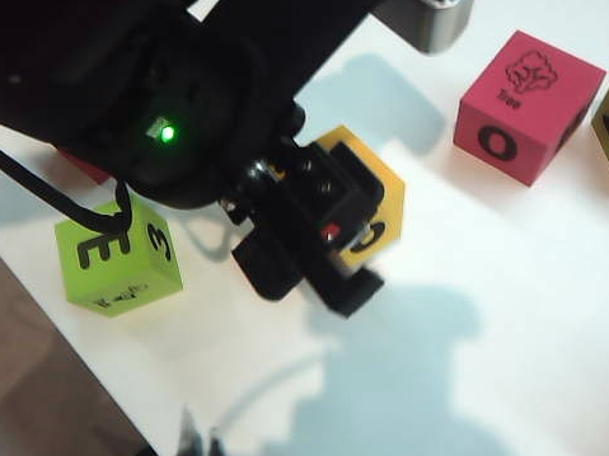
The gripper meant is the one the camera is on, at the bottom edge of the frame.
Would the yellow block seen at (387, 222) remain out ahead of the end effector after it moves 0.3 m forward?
No

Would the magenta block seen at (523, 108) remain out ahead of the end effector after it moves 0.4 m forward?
No

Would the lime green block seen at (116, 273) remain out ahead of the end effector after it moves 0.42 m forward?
No

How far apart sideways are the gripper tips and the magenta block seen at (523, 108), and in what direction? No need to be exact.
Close to 14 cm right.

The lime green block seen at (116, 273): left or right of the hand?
Left, that's it.

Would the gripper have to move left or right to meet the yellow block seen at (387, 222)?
Right, that's it.

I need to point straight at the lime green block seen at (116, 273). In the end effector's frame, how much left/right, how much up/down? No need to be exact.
The gripper should go 7 cm left and 11 cm down.

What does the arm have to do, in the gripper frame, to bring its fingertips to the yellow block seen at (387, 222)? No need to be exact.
In the end effector's own frame, reaching the yellow block seen at (387, 222) takes a move of 7 cm right, 6 cm down and 18 cm forward.

